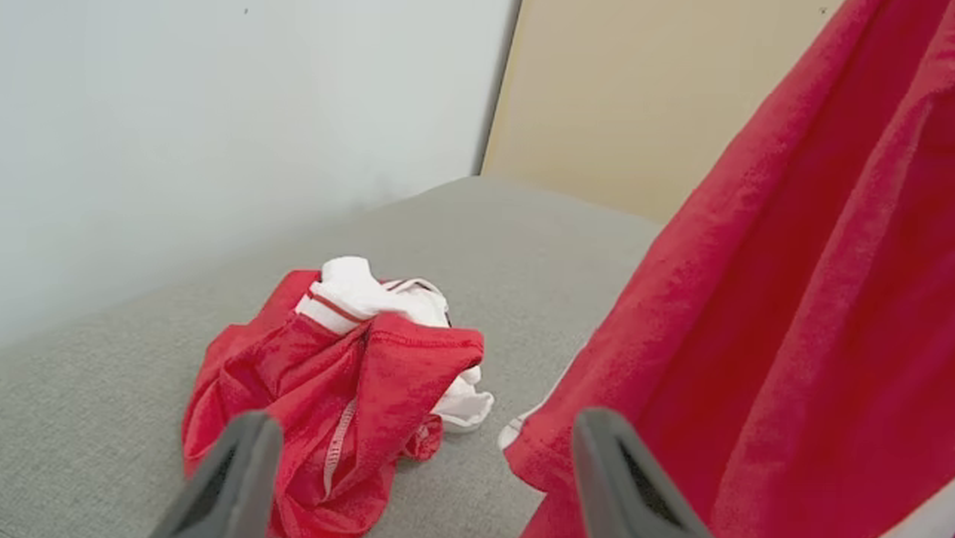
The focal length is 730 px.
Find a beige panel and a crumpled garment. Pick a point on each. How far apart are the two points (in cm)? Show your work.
Beige panel: at (719, 0), depth: about 124.3 cm
Crumpled garment: at (331, 402), depth: about 39.4 cm
Gap across the image: about 89.1 cm
Depth gap = 124.3 - 39.4 = 84.9 cm
Total distance = sqrt(gap across the image^2 + depth gap^2) = sqrt(89.1^2 + 84.9^2) = 123.1 cm
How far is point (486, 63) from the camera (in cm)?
143.0
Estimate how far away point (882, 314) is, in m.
0.220
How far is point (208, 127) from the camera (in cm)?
78.8
